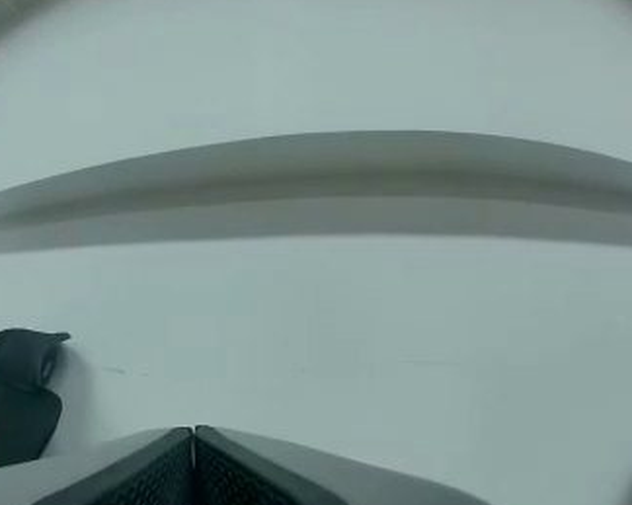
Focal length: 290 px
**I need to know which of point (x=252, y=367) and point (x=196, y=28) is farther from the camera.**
Point (x=196, y=28).

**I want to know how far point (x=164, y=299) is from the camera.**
633 millimeters.

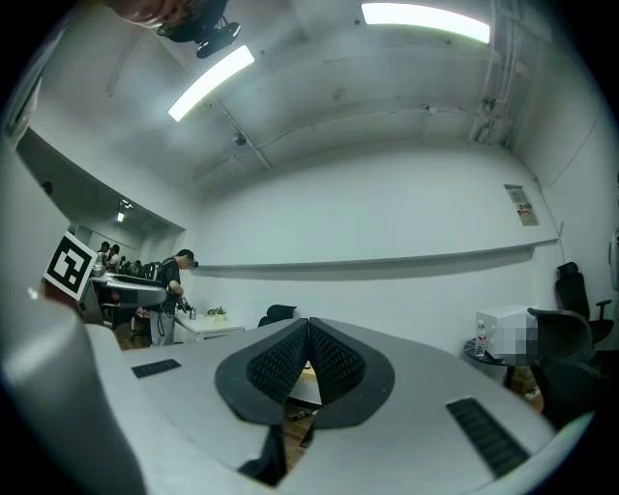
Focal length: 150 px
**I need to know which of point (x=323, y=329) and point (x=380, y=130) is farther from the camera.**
Point (x=380, y=130).

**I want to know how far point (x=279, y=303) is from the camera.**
1517 millimeters.

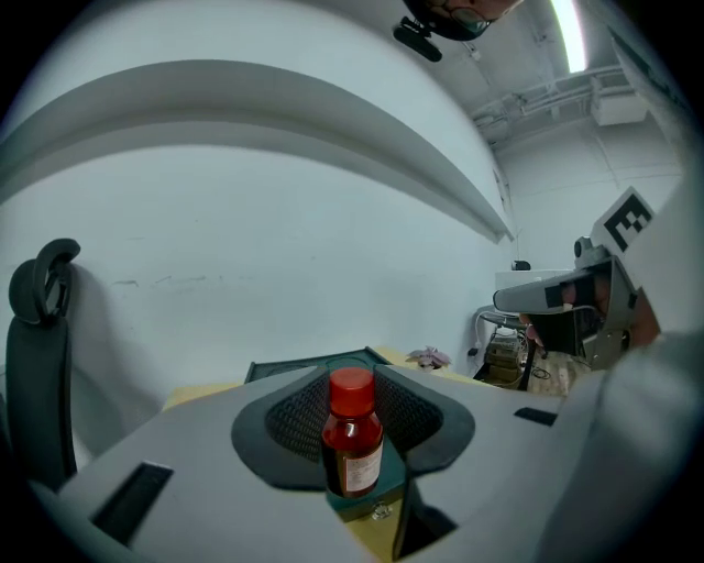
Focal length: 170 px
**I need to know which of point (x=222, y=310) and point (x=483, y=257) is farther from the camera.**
Point (x=483, y=257).

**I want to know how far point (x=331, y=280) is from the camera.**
450 millimeters.

